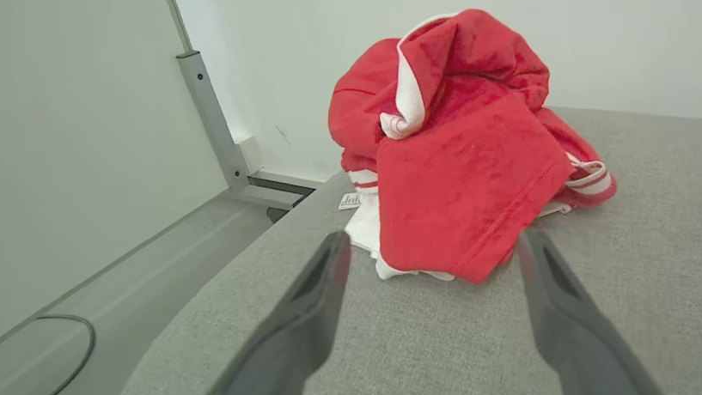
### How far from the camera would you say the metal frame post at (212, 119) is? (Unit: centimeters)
103 cm

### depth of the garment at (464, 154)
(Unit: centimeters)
26 cm

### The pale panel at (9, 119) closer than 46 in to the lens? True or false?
True

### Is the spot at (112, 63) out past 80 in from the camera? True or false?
False

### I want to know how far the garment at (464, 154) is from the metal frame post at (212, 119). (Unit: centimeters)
87 cm

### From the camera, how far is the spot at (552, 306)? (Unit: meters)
0.08 m

